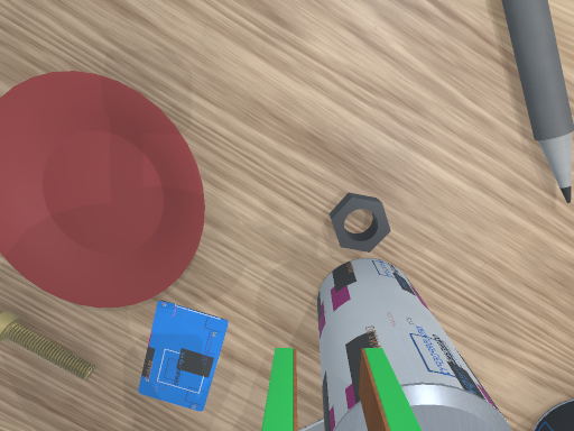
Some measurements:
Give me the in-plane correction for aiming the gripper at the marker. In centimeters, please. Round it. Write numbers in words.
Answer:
Right by twelve centimetres, up by nine centimetres.
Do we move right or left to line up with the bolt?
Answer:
Left.
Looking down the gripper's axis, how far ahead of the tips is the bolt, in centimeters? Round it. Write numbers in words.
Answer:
Twelve centimetres.
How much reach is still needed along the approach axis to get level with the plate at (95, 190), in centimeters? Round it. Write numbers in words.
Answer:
Thirteen centimetres.
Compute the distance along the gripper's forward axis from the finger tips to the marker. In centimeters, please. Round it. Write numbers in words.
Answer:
Eleven centimetres.
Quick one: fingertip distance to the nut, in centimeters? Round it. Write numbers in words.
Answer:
Twelve centimetres.
